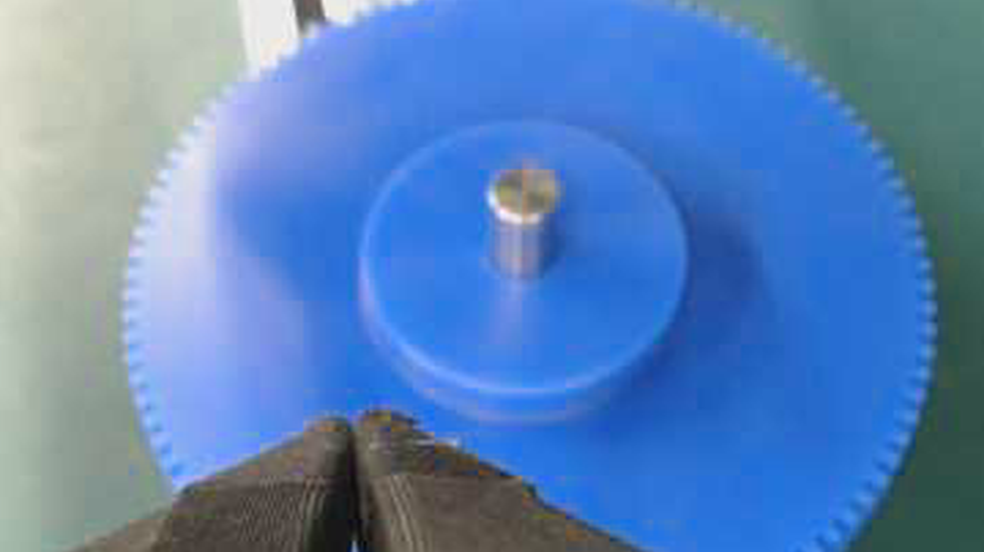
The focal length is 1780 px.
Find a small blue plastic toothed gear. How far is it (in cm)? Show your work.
Position in the image: (703, 381)
Edges: (156, 184), (929, 347)
Size in pixels = √((929 − 156)² + (347 − 184)²) = 790 px
Physical size ≈ 15.0 cm
Distance from the camera = focal length × physical size ÷ size in pixels = 1780 × 15.0 ÷ 790 = 33.8 cm
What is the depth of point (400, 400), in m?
0.326
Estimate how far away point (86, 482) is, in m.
0.381
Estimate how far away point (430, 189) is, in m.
0.335
